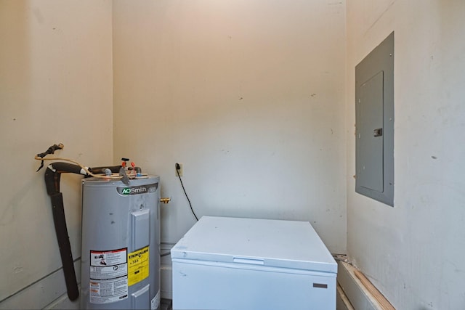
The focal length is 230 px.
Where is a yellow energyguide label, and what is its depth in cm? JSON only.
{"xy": [138, 266], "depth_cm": 147.4}
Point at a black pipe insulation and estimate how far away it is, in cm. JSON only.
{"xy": [62, 223], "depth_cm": 143.6}
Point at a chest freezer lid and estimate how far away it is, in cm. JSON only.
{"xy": [255, 244], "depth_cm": 121.5}
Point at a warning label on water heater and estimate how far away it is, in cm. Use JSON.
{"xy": [108, 276], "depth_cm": 139.9}
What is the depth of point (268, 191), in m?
1.740
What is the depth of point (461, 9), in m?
0.826
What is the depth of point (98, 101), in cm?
180.5
